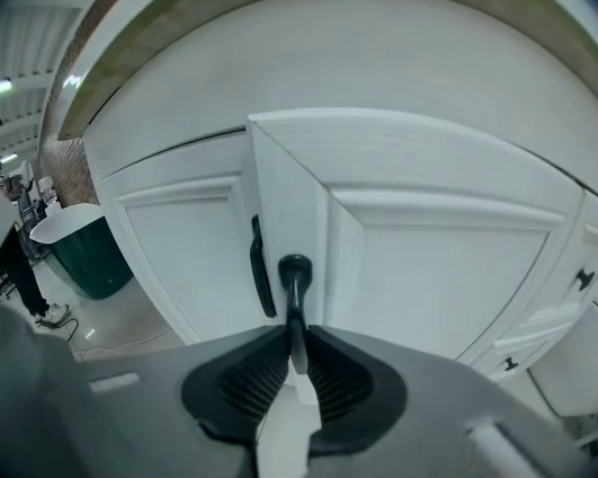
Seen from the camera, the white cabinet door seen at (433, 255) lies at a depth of 11.6 centimetres.
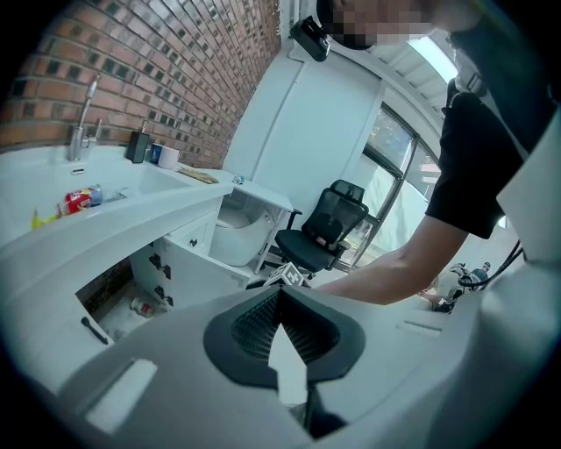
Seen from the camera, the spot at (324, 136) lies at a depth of 124.8 centimetres.
